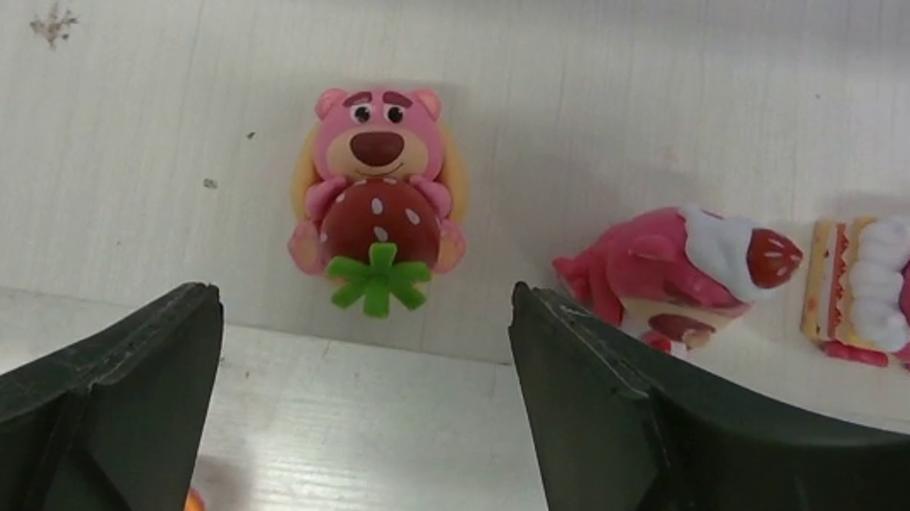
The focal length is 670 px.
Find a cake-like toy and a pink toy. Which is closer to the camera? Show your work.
Cake-like toy: pixel (859, 287), depth ≈ 18.0 cm
Pink toy: pixel (671, 272), depth ≈ 15.7 cm
Comparison: 15.7 < 18.0
Closer to the camera: pink toy
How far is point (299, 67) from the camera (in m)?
0.22
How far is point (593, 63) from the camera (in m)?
0.22
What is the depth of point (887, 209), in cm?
20.9
